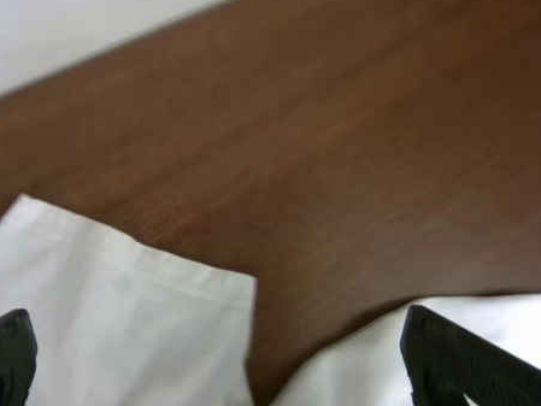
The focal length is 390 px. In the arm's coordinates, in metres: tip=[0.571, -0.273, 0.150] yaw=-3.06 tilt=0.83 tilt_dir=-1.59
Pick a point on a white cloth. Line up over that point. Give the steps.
White cloth: pixel (141, 313)
Going straight down, the gripper lands at: (190, 334)
Gap right in the image ≈ -0.030 m
Gap up in the image ≈ 0.012 m
Image right, in the arm's axes = (cos(yaw), sin(yaw)) = (cos(-3.06), sin(-3.06)) = (-0.997, -0.082)
Image up, in the arm's axes = (-sin(yaw), cos(yaw)) = (0.082, -0.997)
Move = gap right × image right + gap up × image up = -0.030 × (-0.997, -0.082) + 0.012 × (0.082, -0.997) = (0.031, -0.010) m
Goal = tip + move = (0.571, -0.273) + (0.031, -0.010) = (0.602, -0.283) m
Distance to move = √(0.031² + (-0.010)²) = 0.033 m
Lined up already (within 0.02 m)? 0.033 ≥ 0.02, so no
